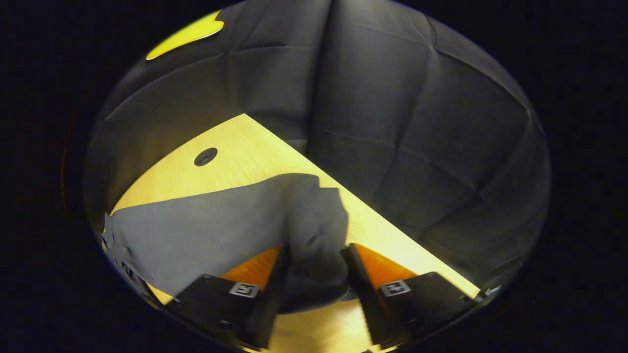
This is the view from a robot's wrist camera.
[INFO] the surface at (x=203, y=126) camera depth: 12.0 inches
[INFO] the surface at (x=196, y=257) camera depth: 4.7 inches
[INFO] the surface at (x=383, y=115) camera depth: 13.4 inches
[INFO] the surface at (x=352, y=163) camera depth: 18.7 inches
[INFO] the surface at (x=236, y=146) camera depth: 10.4 inches
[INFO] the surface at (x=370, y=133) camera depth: 15.3 inches
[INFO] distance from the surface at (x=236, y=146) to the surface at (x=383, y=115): 13.8 inches
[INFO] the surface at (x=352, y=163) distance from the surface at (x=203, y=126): 17.5 inches
